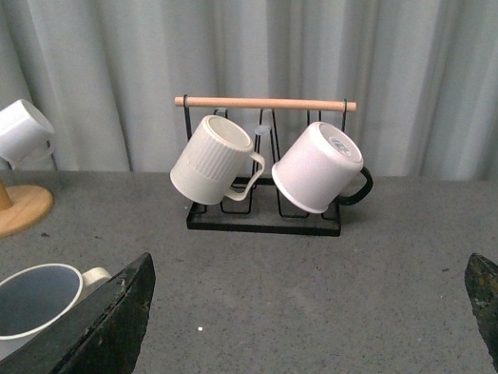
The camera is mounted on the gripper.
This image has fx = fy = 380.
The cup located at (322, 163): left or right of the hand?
right
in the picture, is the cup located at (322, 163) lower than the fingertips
no
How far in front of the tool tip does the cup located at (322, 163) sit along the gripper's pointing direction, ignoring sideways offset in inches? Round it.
13 inches
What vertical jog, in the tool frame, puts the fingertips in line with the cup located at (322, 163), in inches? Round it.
down 6 inches
